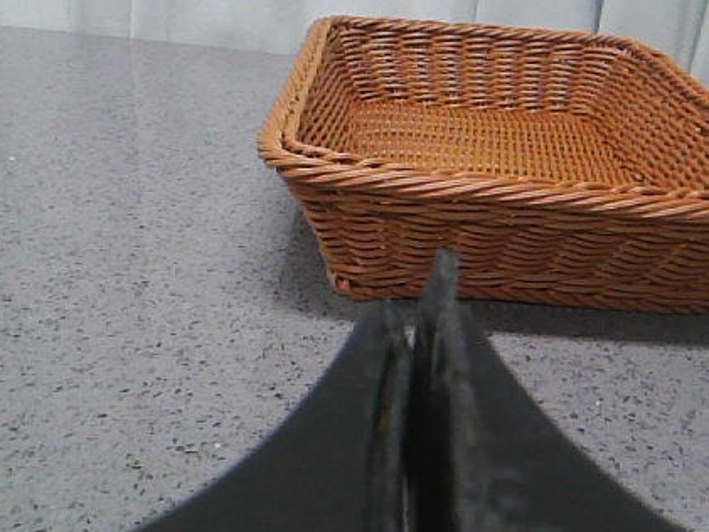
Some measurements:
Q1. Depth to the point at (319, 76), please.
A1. From the lens, the point at (319, 76) is about 463 mm away.

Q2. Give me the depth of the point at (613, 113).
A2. The camera is separated from the point at (613, 113) by 548 mm.

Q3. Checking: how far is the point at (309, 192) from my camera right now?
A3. The depth of the point at (309, 192) is 307 mm.

